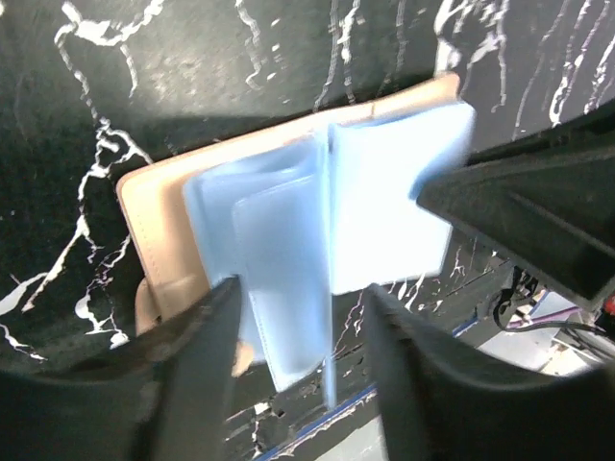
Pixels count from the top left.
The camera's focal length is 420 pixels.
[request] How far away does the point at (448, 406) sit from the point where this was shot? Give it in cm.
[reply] 5.8 cm.
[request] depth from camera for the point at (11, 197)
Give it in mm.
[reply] I'd estimate 112 mm.
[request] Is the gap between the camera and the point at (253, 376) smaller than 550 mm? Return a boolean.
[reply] true
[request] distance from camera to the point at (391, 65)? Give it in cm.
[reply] Somewhere near 17.2 cm.
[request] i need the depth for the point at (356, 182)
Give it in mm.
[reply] About 176 mm from the camera.
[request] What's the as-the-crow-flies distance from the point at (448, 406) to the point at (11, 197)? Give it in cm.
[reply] Estimated: 11.9 cm.
